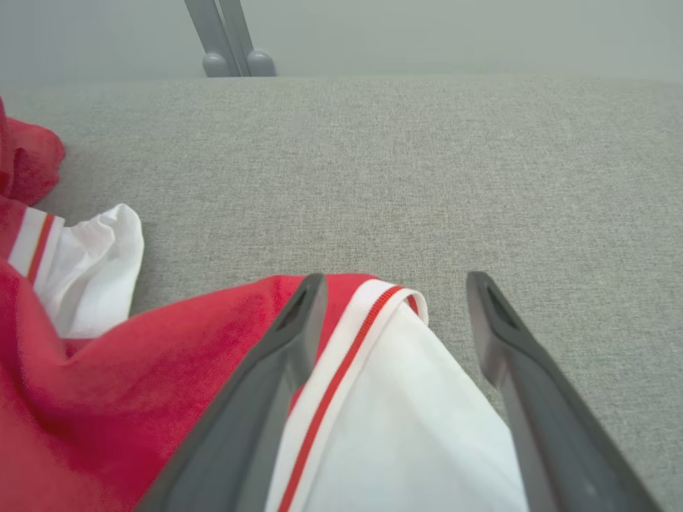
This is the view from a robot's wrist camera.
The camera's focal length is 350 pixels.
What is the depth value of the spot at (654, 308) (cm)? 16.2
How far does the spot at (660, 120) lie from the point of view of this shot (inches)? 9.6
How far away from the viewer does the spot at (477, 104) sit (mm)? 260
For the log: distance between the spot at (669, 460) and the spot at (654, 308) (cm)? 7.2
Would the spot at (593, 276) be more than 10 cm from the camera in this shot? yes
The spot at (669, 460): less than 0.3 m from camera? yes
